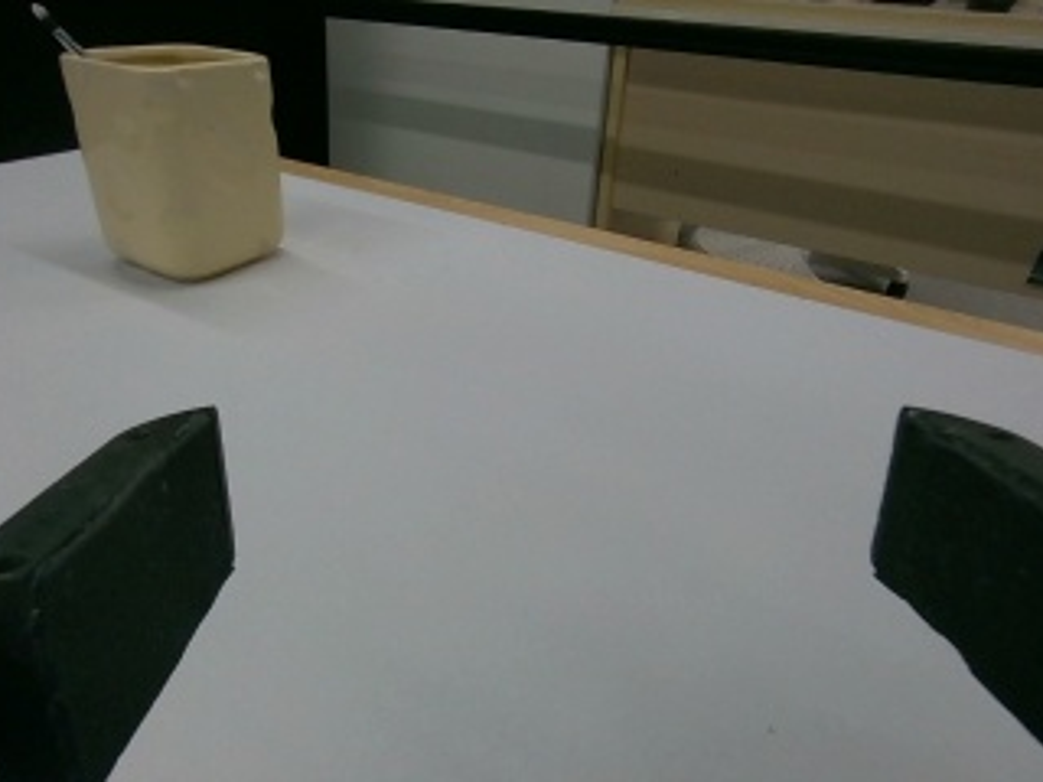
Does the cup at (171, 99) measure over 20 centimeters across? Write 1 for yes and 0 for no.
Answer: 0
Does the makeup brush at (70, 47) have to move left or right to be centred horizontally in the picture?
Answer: Right
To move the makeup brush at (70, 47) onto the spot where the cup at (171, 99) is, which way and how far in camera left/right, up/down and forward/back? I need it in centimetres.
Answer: Right 6.0 centimeters, down 3.5 centimeters, back 2.0 centimeters
